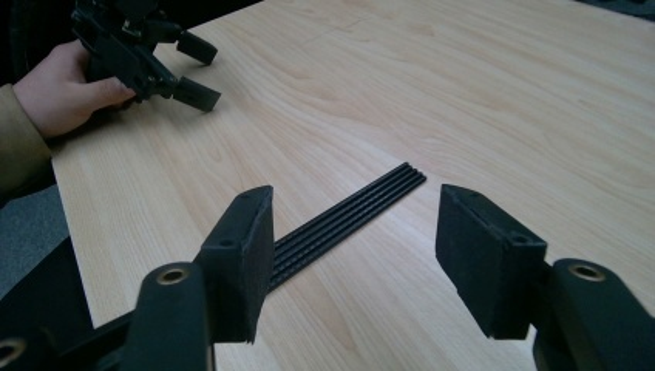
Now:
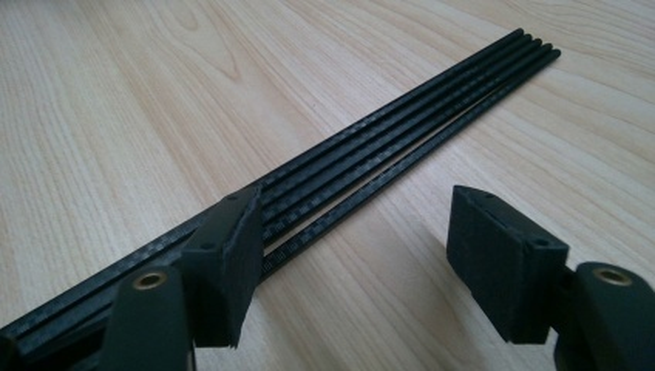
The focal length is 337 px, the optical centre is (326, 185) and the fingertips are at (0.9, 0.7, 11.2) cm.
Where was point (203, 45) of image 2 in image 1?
[223, 172]
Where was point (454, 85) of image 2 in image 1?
[366, 198]
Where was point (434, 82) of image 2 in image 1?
[356, 195]
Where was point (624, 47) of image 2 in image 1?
[465, 172]
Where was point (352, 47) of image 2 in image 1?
[311, 173]
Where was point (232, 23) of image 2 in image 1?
[241, 157]
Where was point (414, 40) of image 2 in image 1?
[347, 168]
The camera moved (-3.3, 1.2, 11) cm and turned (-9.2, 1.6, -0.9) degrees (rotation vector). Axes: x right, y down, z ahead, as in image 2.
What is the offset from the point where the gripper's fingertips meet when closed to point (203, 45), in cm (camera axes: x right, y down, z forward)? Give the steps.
In image 1: (223, 172)
Lens distortion: small
Without the rotation = (223, 172) rotated by (9.2, -1.6, 0.9) degrees = (211, 115)
Parallax in y = 115 - 45 = 70 px
Pixels from centre = 115 - 185 = -70 px
Depth = (focal length * move down - pixels from centre * move ahead) / parallax = (337 * 1.2 - (-70) * 11) / 70 = (404.4 - (-770)) / 70 = 1174.4 / 70 = 16.8 cm
Right of the camera = (x - centre x) * depth / focal length = (203 - 326) * 16.8 / 337 = -6.1 cm
Down from the camera = (y - centre y) * depth / focal length = (45 - 185) * 16.8 / 337 = -7.0 cm
From the fingertips = (right, down, depth) - fingertips = (-6.1, -7.0, 16.8) - (0.9, 0.7, 11.2) = (-7.0, -7.7, 5.6) cm
Is that point where the fingertips would close? no
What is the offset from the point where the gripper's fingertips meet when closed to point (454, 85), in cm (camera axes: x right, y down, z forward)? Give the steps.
In image 1: (366, 198)
Lens distortion: small
Without the rotation = (366, 198) rotated by (9.2, -1.6, 0.9) degrees = (357, 144)
Parallax in x = 357 - 454 = -97 px
Pixels from centre = 357 - 326 = 31 px
Depth = (focal length * move right - pixels from centre * move ahead) / parallax = (337 * (-3.3) - 31 * 11) / (-97) = (-1112.1 - 341) / (-97) = -1453.1 / (-97) = 15.0 cm
Right of the camera = (x - centre x) * depth / focal length = (454 - 326) * 15.0 / 337 = 5.7 cm
Down from the camera = (y - centre y) * depth / focal length = (85 - 185) * 15.0 / 337 = -4.5 cm
From the fingertips = (right, down, depth) - fingertips = (5.7, -4.5, 15.0) - (0.9, 0.7, 11.2) = (4.8, -5.2, 3.8) cm
Is that point where the fingertips would close? no
